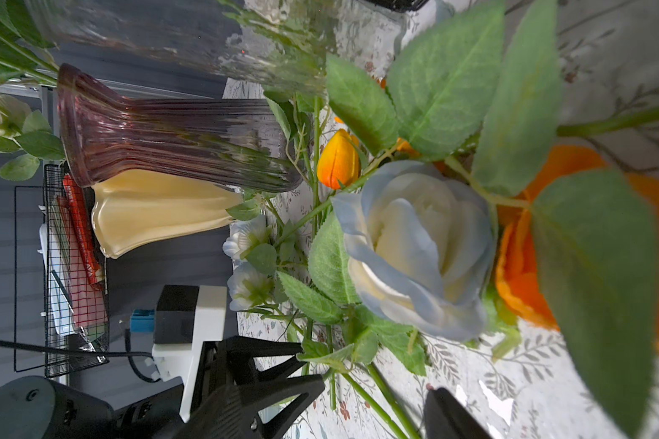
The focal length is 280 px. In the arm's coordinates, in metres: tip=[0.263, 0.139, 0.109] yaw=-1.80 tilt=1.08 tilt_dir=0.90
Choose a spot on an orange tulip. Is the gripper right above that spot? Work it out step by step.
Orange tulip: pixel (339, 162)
Going straight down, the gripper lands at: (504, 339)
Gap right in the picture ≈ -0.122 m
Gap up in the picture ≈ 0.098 m
Picture right, in the arm's axes = (cos(yaw), sin(yaw)) = (cos(-1.80), sin(-1.80)) = (-0.227, -0.974)
Picture up, in the arm's axes = (-sin(yaw), cos(yaw)) = (0.974, -0.227)
Move = gap right × picture right + gap up × picture up = -0.122 × (-0.227, -0.974) + 0.098 × (0.974, -0.227) = (0.123, 0.097) m
New position = tip + move = (0.263, 0.139) + (0.123, 0.097) = (0.386, 0.236) m
Distance to move = √(0.123² + 0.097²) = 0.157 m
Lined up (within 0.02 m)? 0.157 ≥ 0.02, so no
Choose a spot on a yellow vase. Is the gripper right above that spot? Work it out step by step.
Yellow vase: pixel (150, 206)
Going straight down, the gripper lands at: (504, 339)
Gap right in the picture ≈ -0.401 m
Gap up in the picture ≈ 0.069 m
Picture right, in the arm's axes = (cos(yaw), sin(yaw)) = (cos(-1.80), sin(-1.80)) = (-0.227, -0.974)
Picture up, in the arm's axes = (-sin(yaw), cos(yaw)) = (0.974, -0.227)
Move = gap right × picture right + gap up × picture up = -0.401 × (-0.227, -0.974) + 0.069 × (0.974, -0.227) = (0.158, 0.375) m
New position = tip + move = (0.263, 0.139) + (0.158, 0.375) = (0.421, 0.514) m
Distance to move = √(0.158² + 0.375²) = 0.407 m
Lined up (within 0.02 m)? 0.407 ≥ 0.02, so no
